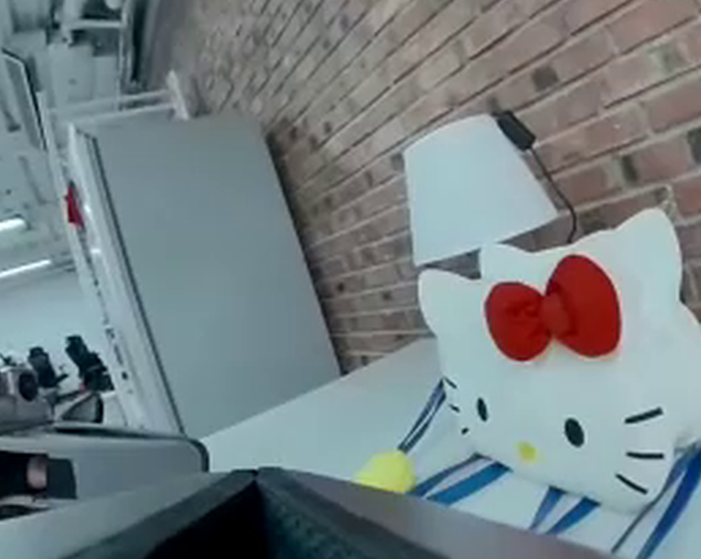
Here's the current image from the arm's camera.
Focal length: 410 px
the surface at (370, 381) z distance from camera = 79.3 cm.
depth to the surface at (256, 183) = 114.8 cm.
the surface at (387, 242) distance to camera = 101.0 cm.
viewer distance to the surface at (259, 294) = 109.9 cm.
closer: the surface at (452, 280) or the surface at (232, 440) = The surface at (452, 280).
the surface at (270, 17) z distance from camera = 108.4 cm.
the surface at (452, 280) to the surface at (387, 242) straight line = 64.5 cm.
